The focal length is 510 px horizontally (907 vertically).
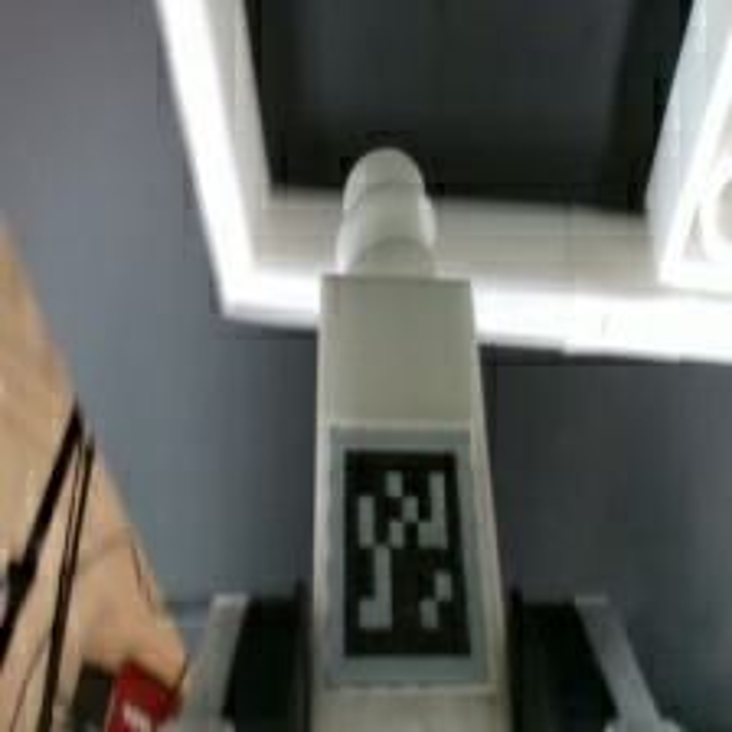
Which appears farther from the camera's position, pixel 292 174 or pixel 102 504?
pixel 102 504

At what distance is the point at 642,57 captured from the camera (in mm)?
211

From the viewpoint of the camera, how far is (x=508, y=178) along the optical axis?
0.247 metres

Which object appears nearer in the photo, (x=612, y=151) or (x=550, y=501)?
(x=612, y=151)

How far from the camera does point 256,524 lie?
430mm

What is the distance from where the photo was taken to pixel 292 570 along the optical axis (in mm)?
455

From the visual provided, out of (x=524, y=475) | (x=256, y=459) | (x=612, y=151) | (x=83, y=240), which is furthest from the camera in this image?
(x=256, y=459)

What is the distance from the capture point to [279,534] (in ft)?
1.414

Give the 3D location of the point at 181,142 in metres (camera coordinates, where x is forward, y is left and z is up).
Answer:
(0.266, 0.097, 0.063)

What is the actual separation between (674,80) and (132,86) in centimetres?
24.6

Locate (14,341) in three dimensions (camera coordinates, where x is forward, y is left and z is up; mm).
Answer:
(1432, 987, 29)

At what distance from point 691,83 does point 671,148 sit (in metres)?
0.018

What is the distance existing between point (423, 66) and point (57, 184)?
0.211m

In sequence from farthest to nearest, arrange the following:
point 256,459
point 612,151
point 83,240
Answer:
1. point 256,459
2. point 83,240
3. point 612,151

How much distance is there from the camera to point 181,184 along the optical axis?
0.913 feet

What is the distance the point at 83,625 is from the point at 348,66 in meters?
2.155

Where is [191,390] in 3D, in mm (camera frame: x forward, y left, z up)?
(359, 125, -12)

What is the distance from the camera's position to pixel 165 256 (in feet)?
0.997

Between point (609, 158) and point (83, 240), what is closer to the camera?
point (609, 158)

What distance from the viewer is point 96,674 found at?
201.8cm

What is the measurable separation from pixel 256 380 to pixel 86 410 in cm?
14.7

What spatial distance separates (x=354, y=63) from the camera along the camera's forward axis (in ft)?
0.762
